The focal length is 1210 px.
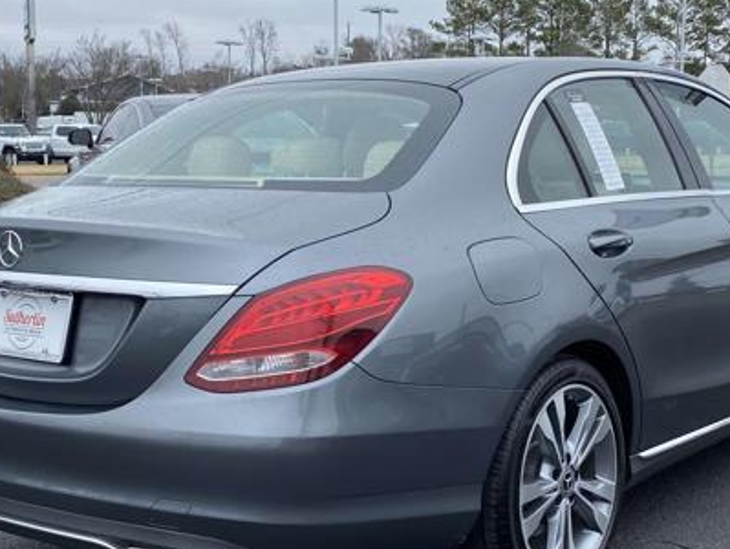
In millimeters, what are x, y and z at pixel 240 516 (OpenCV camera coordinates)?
(-282, 549, 2736)

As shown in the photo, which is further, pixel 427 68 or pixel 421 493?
pixel 427 68

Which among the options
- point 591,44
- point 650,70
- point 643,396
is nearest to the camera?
point 643,396

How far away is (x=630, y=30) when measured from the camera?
62974 millimetres

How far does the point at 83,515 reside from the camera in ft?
9.44

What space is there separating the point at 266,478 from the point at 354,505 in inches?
9.5

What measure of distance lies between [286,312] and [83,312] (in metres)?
0.52

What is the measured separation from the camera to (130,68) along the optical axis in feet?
215

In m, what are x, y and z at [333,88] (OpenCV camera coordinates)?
(-0.10, -0.60, 3.97)

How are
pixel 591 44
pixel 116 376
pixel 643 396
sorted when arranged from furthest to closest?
pixel 591 44 > pixel 643 396 > pixel 116 376

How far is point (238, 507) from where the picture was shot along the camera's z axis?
2738mm

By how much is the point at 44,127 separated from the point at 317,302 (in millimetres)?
58384

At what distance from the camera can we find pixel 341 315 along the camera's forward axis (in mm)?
2812

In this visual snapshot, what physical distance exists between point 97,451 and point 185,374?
0.92ft

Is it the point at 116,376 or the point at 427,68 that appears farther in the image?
the point at 427,68

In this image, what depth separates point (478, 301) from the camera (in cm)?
308

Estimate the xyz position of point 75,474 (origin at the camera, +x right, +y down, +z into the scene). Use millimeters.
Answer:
(-682, 473, 2870)

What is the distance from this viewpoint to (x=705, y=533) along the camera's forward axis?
4114 millimetres

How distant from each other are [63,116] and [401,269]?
6713 centimetres

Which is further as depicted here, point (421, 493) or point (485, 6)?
point (485, 6)

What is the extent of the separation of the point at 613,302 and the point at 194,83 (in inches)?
2549

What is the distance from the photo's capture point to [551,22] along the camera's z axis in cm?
6316

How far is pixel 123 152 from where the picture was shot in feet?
13.5
